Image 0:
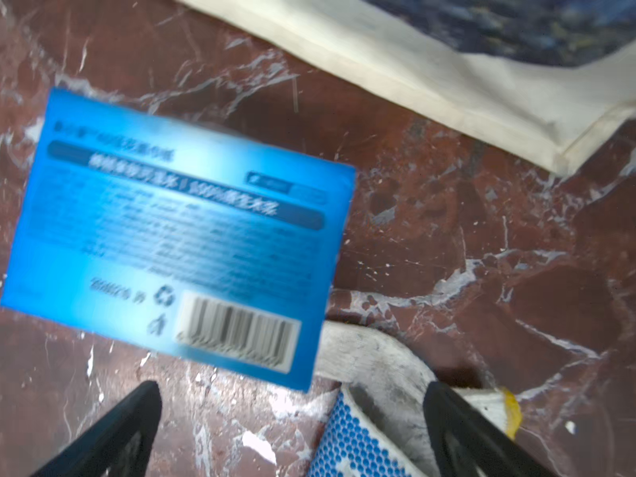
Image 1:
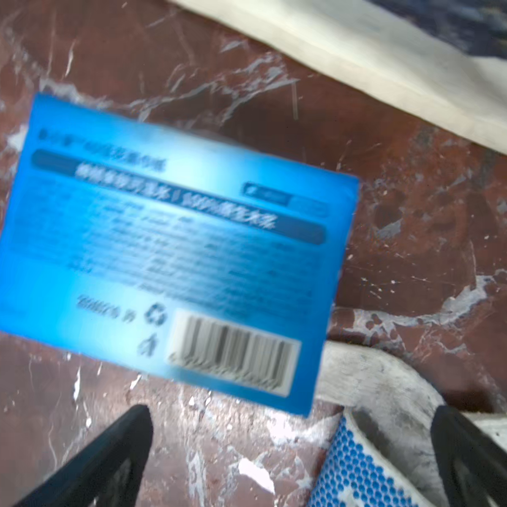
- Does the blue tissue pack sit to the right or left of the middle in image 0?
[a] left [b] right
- a
